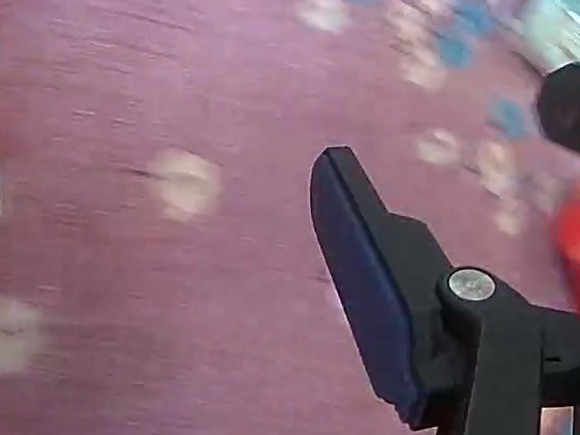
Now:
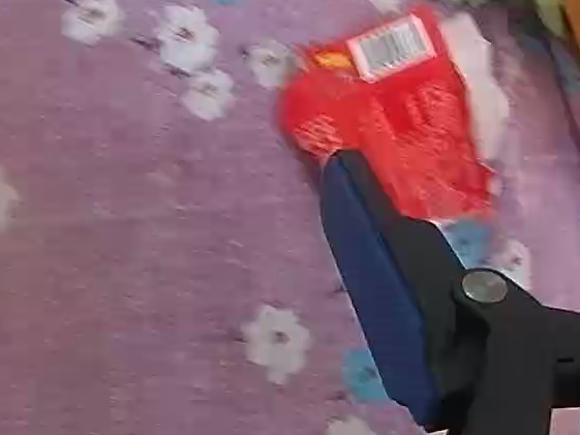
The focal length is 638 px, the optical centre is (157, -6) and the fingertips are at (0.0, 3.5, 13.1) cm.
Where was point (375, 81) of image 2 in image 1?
out of view
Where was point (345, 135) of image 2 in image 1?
out of view
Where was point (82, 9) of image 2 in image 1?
[431, 137]
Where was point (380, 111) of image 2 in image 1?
out of view
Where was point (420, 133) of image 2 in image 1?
out of view
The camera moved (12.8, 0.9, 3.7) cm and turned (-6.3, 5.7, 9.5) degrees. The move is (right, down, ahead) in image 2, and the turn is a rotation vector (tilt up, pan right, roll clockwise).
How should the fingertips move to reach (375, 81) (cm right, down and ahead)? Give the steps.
In image 1: out of view, so can't triangulate
Depth ≈ 23.7 cm
Right of the camera ≈ 8.5 cm
Down from the camera ≈ 3.4 cm
Offset = (right, down, depth) - fingertips = (8.5, 3.4, 23.7) - (0.0, 3.5, 13.1) = (8.5, -0.1, 10.6) cm
Would closing now pinch that exact spot? no
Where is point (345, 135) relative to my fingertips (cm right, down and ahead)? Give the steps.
In image 1: out of view, so can't triangulate
Depth ≈ 22.7 cm
Right of the camera ≈ 7.1 cm
Down from the camera ≈ 5.3 cm
Offset = (right, down, depth) - fingertips = (7.1, 5.3, 22.7) - (0.0, 3.5, 13.1) = (7.1, 1.8, 9.6) cm
Would closing now pinch that exact spot? no
